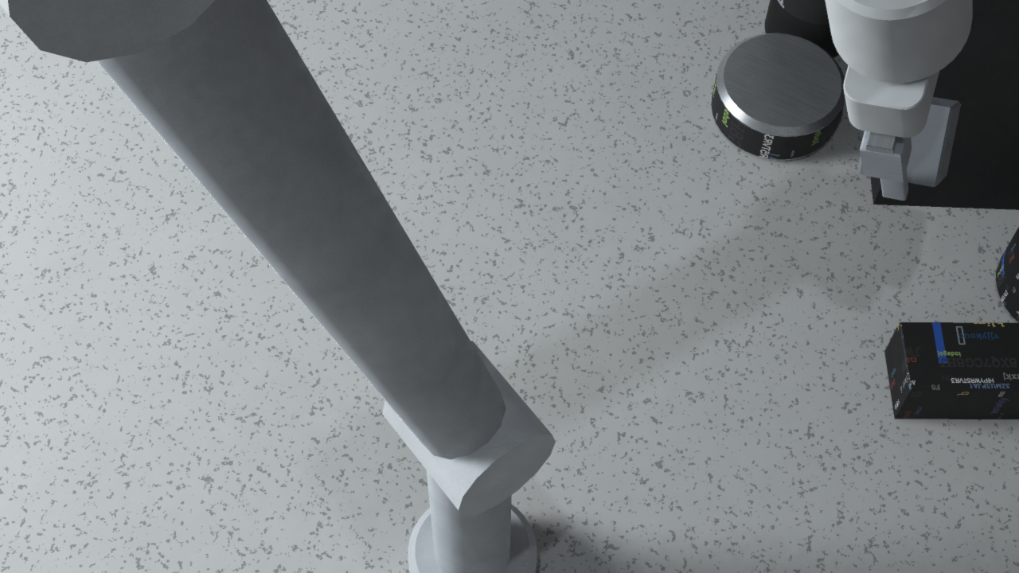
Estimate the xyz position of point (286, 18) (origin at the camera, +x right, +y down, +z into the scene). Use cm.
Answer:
(-15.6, -18.7, 101.8)

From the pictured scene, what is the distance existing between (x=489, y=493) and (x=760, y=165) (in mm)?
401

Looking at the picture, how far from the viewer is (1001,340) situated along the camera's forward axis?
0.85 meters

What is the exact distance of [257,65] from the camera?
0.34m

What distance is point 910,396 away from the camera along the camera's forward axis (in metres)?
0.84

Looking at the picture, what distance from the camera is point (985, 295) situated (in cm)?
91.1

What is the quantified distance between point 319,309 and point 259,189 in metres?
0.09

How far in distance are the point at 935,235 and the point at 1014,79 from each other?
5.29 inches

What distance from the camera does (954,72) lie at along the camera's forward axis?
0.83 m

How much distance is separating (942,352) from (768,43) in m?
0.25

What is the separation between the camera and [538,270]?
0.92m

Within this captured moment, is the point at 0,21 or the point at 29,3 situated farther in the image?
the point at 0,21

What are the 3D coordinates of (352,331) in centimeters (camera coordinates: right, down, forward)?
(-5.2, 1.5, 47.8)

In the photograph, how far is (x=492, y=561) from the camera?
0.75 meters

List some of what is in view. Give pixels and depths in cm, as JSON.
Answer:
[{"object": "can", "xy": [778, 96], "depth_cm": 94.4}]

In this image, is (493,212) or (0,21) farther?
(0,21)

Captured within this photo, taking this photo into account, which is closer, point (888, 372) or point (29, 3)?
point (29, 3)

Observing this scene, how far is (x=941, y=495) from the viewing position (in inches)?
33.18
